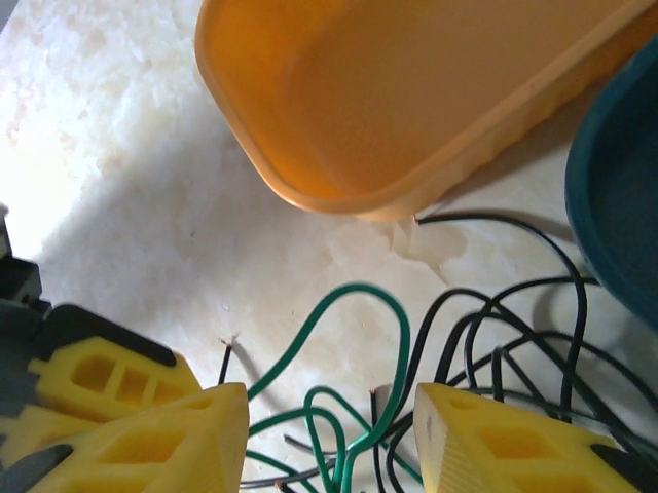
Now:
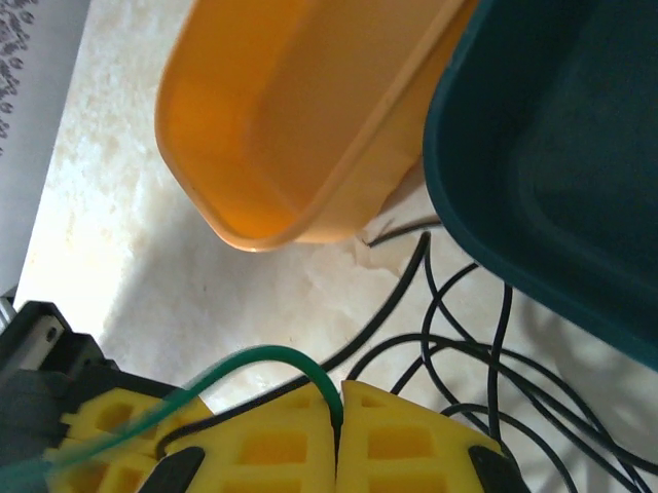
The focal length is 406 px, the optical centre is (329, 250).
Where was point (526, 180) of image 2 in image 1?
[609, 211]
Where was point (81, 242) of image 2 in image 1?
[30, 143]
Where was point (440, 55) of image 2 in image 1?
[597, 56]
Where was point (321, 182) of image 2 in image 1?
[369, 152]
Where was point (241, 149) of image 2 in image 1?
[277, 90]
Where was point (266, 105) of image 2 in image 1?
[319, 49]
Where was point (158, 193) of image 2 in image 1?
[152, 112]
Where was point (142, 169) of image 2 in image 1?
[134, 79]
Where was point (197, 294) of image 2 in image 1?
[182, 238]
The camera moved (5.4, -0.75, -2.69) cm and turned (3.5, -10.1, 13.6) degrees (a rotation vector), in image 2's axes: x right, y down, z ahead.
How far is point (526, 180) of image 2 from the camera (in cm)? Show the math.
In image 1: (609, 211)
Lens distortion: small
Corrected for the turn = (609, 211) rotated by (-3.5, 10.1, -13.6) degrees = (709, 149)
Shift in x = 709 - 526 = 183 px
Pixels from centre = 709 - 329 = 380 px
Depth = (focal length * move right - pixels from centre * move ahead) / shift = (406 * 5.4 - 380 * (-2.69)) / 183 = (2192.4 - (-1022.2)) / 183 = 3214.6 / 183 = 17.6 cm
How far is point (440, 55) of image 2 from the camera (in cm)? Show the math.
In image 1: (597, 56)
Lens distortion: small
Corrected for the turn = (597, 56) rotated by (-3.5, 10.1, -13.6) degrees = (642, -9)
Shift in x = 642 - 440 = 202 px
Pixels from centre = 642 - 329 = 313 px
Depth = (focal length * move right - pixels from centre * move ahead) / shift = (406 * 5.4 - 313 * (-2.69)) / 202 = (2192.4 - (-841.97)) / 202 = 3034.37 / 202 = 15.0 cm
